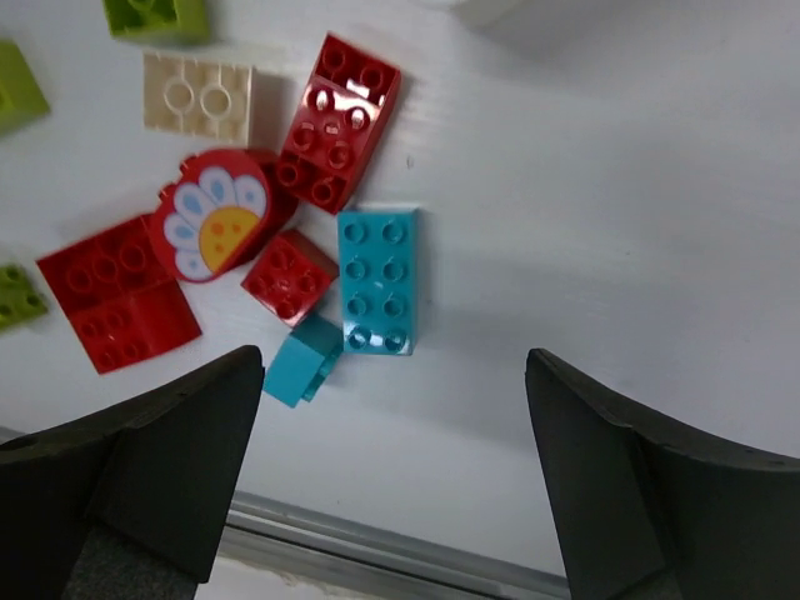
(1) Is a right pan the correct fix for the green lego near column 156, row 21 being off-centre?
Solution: no
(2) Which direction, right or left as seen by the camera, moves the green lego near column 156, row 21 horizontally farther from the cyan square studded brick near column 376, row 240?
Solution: left
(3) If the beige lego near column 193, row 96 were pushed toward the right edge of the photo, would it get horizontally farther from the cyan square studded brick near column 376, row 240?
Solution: no
